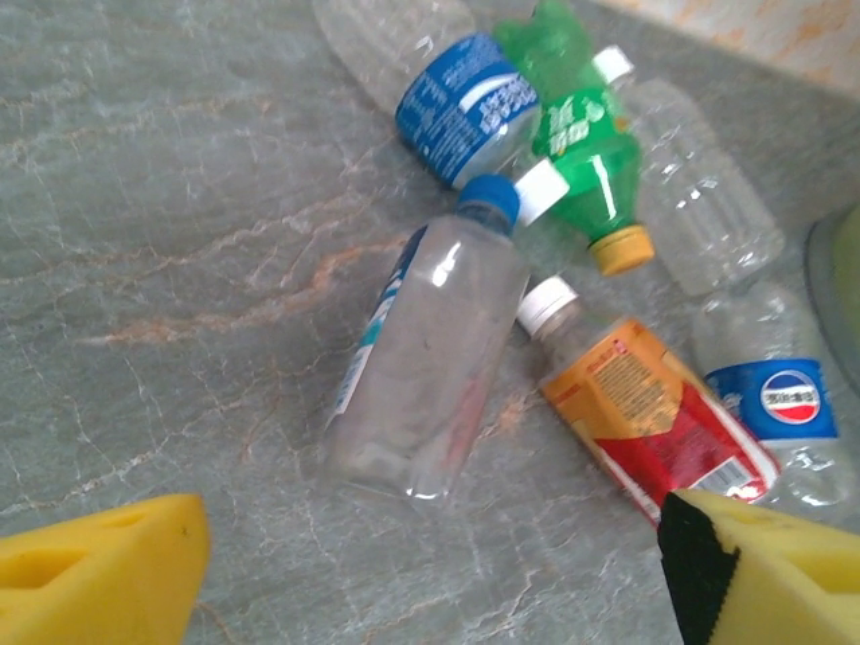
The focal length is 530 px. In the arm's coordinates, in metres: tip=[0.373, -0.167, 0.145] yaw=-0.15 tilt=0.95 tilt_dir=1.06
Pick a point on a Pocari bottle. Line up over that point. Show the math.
Pocari bottle: at (405, 423)
Going straight down, the gripper lands at: (285, 539)
Gap right in the image ≈ 0.028 m
Gap up in the image ≈ 0.037 m
Image right, in the arm's axes = (cos(yaw), sin(yaw)) = (cos(-0.15), sin(-0.15)) = (0.989, -0.149)
Image up, in the arm's axes = (-sin(yaw), cos(yaw)) = (0.149, 0.989)
Move = gap right × image right + gap up × image up = 0.028 × (0.989, -0.149) + 0.037 × (0.149, 0.989) = (0.033, 0.032) m
Goal = tip + move = (0.373, -0.167) + (0.033, 0.032) = (0.406, -0.135) m
Length of the move = √(0.033² + 0.032²) = 0.046 m
Already lined up (within 0.02 m)? 0.046 ≥ 0.02, so no
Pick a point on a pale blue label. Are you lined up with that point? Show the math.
Pale blue label: at (470, 93)
Going straight down, the gripper lands at: (285, 539)
Gap right in the image ≈ 0.053 m
Gap up in the image ≈ 0.190 m
Image right, in the arm's axes = (cos(yaw), sin(yaw)) = (cos(-0.15), sin(-0.15)) = (0.989, -0.149)
Image up, in the arm's axes = (-sin(yaw), cos(yaw)) = (0.149, 0.989)
Move = gap right × image right + gap up × image up = 0.053 × (0.989, -0.149) + 0.190 × (0.149, 0.989) = (0.081, 0.180) m
Goal = tip + move = (0.373, -0.167) + (0.081, 0.180) = (0.454, 0.013) m
Length of the move = √(0.081² + 0.180²) = 0.197 m
Lined up (within 0.02 m)? 0.197 ≥ 0.02, so no
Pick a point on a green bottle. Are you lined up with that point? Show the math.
Green bottle: at (586, 140)
Going straight down, the gripper lands at: (285, 539)
Gap right in the image ≈ 0.123 m
Gap up in the image ≈ 0.191 m
Image right, in the arm's axes = (cos(yaw), sin(yaw)) = (cos(-0.15), sin(-0.15)) = (0.989, -0.149)
Image up, in the arm's axes = (-sin(yaw), cos(yaw)) = (0.149, 0.989)
Move = gap right × image right + gap up × image up = 0.123 × (0.989, -0.149) + 0.191 × (0.149, 0.989) = (0.150, 0.171) m
Goal = tip + move = (0.373, -0.167) + (0.150, 0.171) = (0.523, 0.004) m
Length of the move = √(0.150² + 0.171²) = 0.227 m
Lined up (within 0.02 m)? 0.227 ≥ 0.02, so no
